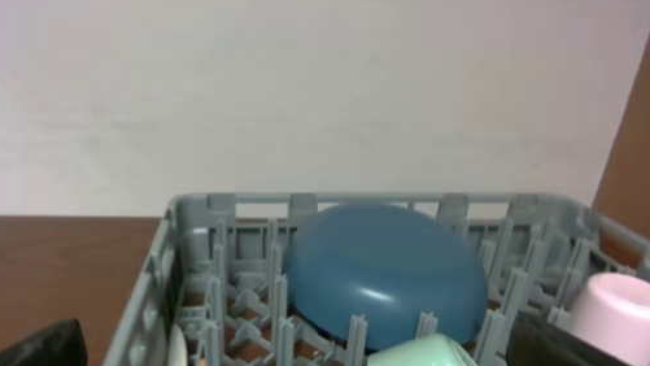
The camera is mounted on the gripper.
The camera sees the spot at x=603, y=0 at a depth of 60.6 cm.
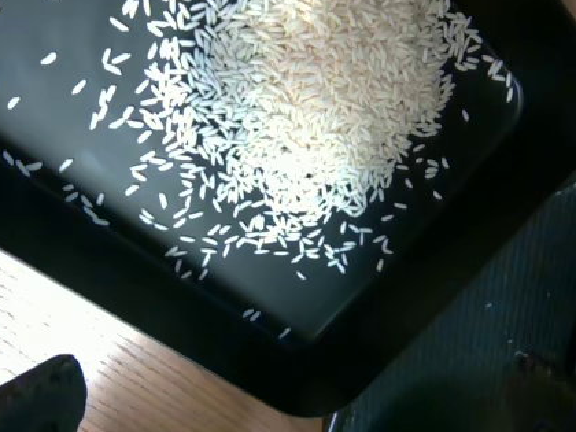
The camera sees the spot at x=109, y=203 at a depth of 18.7 cm.
